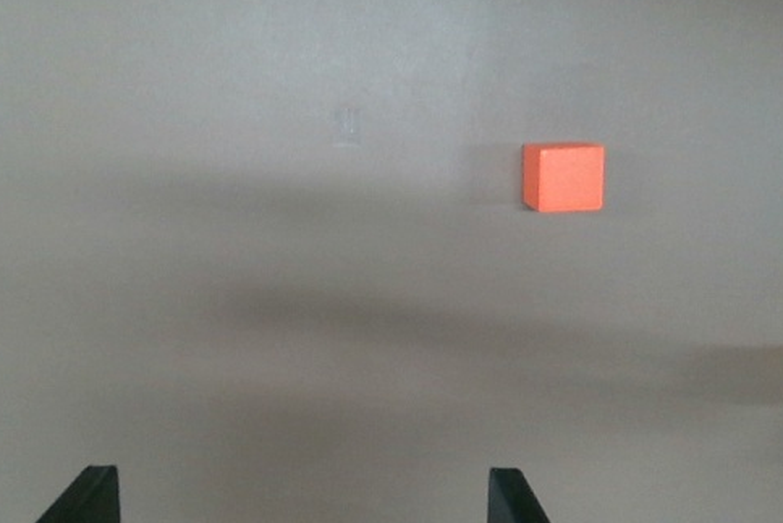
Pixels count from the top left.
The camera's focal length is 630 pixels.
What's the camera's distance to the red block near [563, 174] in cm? approximately 48.4 centimeters
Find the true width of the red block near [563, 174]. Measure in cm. approximately 6.1 centimeters
